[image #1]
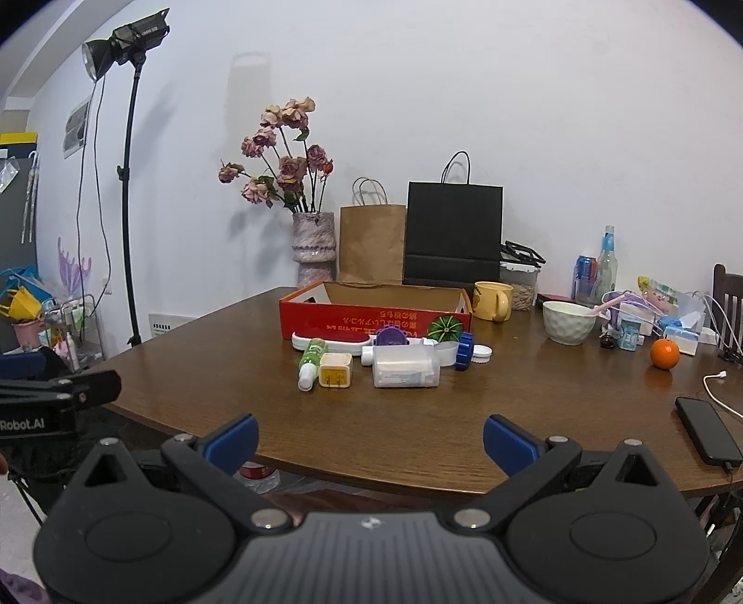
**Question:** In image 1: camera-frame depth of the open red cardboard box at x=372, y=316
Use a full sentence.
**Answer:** The z-distance from the camera to the open red cardboard box at x=372, y=316 is 57.0 centimeters.

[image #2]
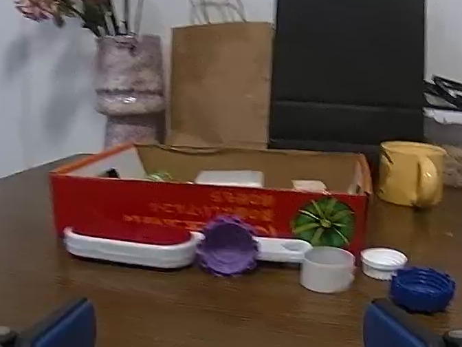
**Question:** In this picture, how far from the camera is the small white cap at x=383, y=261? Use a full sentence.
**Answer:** Looking through the camera, the small white cap at x=383, y=261 is about 44.7 centimeters away.

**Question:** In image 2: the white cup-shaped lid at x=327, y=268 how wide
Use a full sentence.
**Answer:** The width of the white cup-shaped lid at x=327, y=268 is 4.4 centimeters.

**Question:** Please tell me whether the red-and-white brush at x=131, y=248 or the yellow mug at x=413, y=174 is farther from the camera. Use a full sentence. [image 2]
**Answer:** When the red-and-white brush at x=131, y=248 and the yellow mug at x=413, y=174 are compared by camera distance, the farther is the yellow mug.

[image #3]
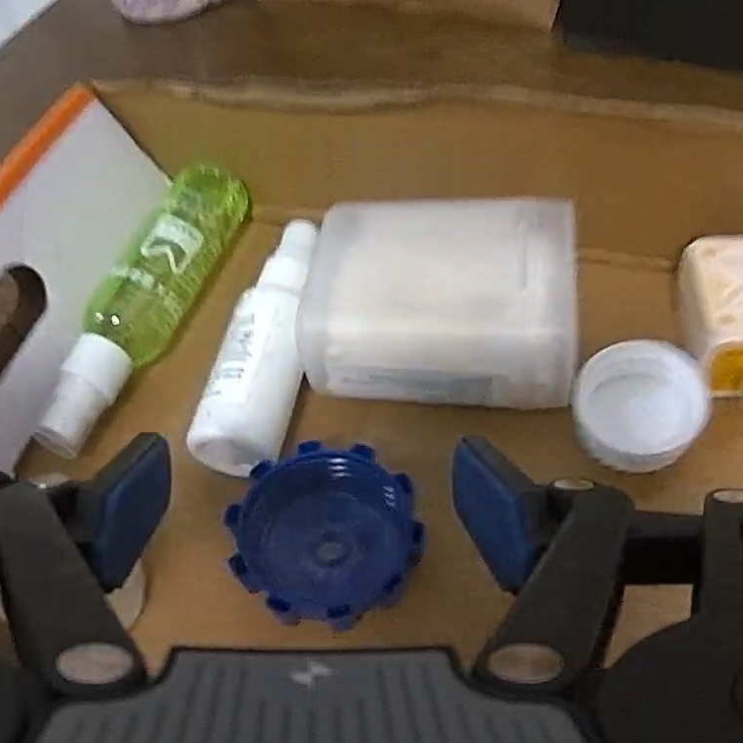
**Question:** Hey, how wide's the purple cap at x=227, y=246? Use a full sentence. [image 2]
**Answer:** The span of the purple cap at x=227, y=246 from edge to edge is 5.3 centimeters.

